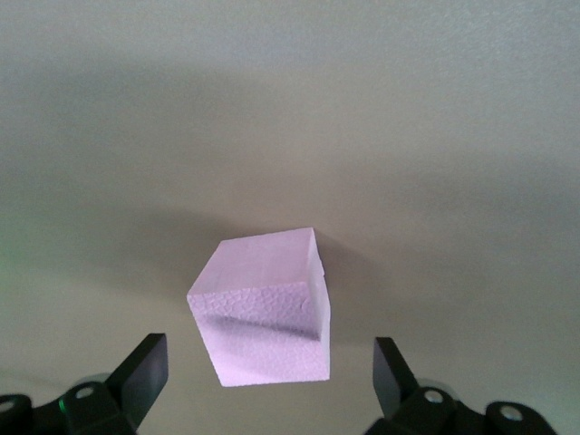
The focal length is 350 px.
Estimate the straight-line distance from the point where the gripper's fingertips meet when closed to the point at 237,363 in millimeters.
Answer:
23

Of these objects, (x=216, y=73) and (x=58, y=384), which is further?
(x=58, y=384)

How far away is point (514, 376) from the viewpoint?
242 millimetres

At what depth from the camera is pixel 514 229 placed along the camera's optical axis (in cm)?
19.7

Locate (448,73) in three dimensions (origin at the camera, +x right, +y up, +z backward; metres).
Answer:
(0.074, 0.070, -0.167)

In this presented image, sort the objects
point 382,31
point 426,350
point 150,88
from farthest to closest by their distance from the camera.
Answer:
point 426,350, point 150,88, point 382,31

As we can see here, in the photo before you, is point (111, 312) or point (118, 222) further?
point (111, 312)

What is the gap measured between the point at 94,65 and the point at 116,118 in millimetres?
27

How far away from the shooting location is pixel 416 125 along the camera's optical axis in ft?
0.585

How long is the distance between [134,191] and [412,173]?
0.162 m

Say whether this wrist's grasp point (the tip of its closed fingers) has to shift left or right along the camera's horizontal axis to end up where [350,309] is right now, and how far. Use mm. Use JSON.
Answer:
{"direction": "right", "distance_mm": 48}

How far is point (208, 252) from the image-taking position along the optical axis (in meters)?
0.225

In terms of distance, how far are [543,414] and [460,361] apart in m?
0.080

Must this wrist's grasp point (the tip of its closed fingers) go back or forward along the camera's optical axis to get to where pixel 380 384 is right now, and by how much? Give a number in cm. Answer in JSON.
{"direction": "back", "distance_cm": 2.6}

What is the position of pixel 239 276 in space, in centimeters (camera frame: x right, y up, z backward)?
(-2.6, -2.7, -17.0)

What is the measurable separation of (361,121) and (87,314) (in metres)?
0.236

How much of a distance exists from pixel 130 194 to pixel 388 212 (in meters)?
0.154

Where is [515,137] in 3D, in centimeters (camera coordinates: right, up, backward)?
(11.2, 4.2, -17.6)

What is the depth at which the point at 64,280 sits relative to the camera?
24.7 cm

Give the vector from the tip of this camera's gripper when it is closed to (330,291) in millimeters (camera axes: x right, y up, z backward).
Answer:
(34, 17, -63)

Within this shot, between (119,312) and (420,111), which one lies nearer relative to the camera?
(420,111)

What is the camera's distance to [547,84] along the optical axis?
16.4cm

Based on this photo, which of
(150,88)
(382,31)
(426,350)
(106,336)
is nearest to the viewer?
(382,31)

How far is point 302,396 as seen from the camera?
0.894ft

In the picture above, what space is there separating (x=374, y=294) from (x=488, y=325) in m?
0.077

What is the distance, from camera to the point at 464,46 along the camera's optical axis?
0.528ft

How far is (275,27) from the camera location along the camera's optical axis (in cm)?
16.6
